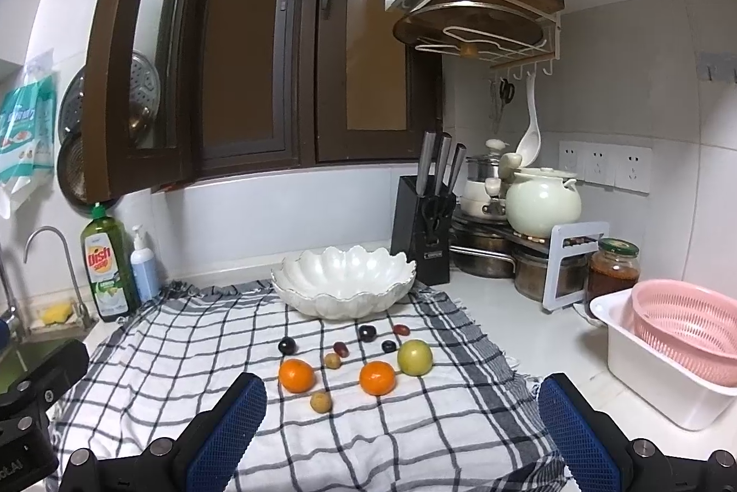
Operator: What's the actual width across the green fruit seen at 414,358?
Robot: roughly 4.8 centimetres
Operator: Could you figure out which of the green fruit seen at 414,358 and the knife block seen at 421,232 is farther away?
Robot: the knife block
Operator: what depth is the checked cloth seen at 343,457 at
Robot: roughly 30.5 centimetres
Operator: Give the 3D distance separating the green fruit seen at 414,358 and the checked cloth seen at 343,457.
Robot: roughly 16.5 centimetres
